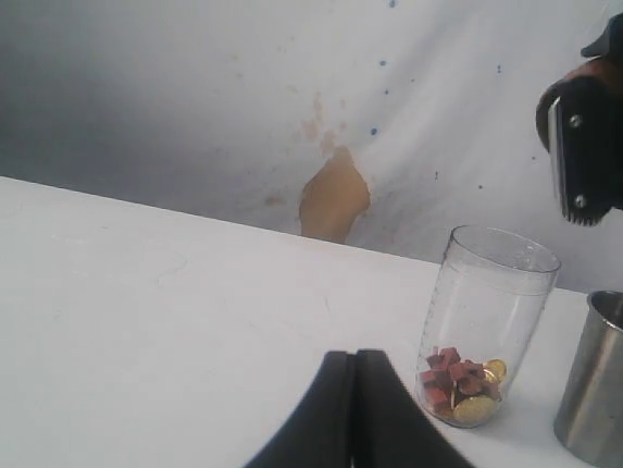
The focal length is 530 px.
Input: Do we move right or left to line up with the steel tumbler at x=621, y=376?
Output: Easy: right.
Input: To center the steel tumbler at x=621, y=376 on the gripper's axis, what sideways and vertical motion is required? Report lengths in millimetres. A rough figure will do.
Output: It's 201 millimetres to the right and 163 millimetres down in the gripper's frame.
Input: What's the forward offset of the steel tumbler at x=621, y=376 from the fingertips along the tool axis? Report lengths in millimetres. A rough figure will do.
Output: Roughly 236 millimetres.
